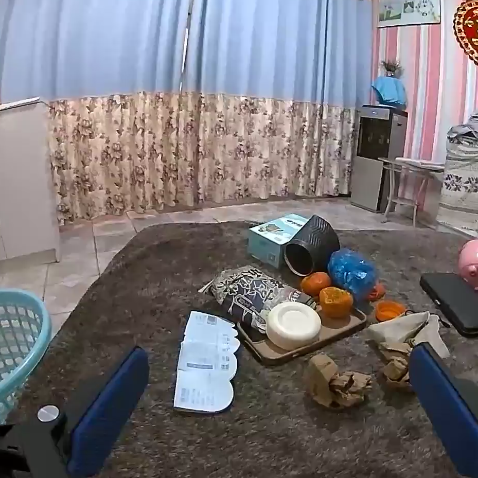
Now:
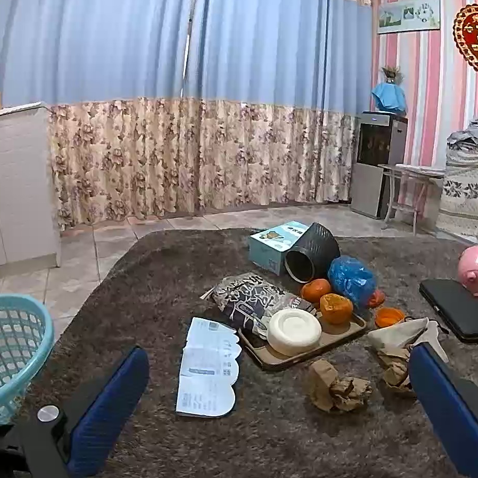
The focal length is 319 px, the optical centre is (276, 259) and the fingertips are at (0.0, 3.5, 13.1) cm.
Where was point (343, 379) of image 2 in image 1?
[343, 374]
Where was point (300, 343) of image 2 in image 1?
[299, 337]
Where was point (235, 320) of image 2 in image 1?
[234, 314]
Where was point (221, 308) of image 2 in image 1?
[220, 301]
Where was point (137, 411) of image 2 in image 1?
[136, 409]
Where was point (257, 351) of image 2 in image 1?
[256, 345]
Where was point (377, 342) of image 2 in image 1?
[378, 336]
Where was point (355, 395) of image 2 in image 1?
[355, 390]
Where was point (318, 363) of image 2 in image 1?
[317, 357]
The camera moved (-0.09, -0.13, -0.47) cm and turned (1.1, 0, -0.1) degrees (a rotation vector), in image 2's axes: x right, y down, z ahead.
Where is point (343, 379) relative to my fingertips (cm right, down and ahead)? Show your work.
Same point in image 1: (343, 374)
Lens distortion: small
Corrected for the turn = (343, 374) rotated by (-1.1, 0, 0.1) degrees = (343, 381)
Parallax in y = 381 − 379 = 2 px, too small to triangulate
Estimated depth ≈ 25.0 cm
Right of the camera ≈ 5.7 cm
Down from the camera ≈ 10.1 cm
From the fingertips = (right, down, depth) − fingertips = (5.7, 10.1, 25.0) − (0.0, 3.5, 13.1) = (5.7, 6.6, 11.9) cm
Between the fingers? no
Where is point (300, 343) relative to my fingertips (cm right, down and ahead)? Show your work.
Same point in image 1: (299, 337)
Lens distortion: small
Corrected for the turn = (299, 337) rotated by (-1.1, 0, 0.1) degrees = (299, 344)
Parallax in x = 299 − 300 = -1 px, too small to triangulate
Estimated depth ≈ 32.2 cm
Right of the camera ≈ 2.5 cm
Down from the camera ≈ 8.7 cm
From the fingertips = (right, down, depth) − fingertips = (2.5, 8.7, 32.2) − (0.0, 3.5, 13.1) = (2.5, 5.2, 19.1) cm
Between the fingers? no
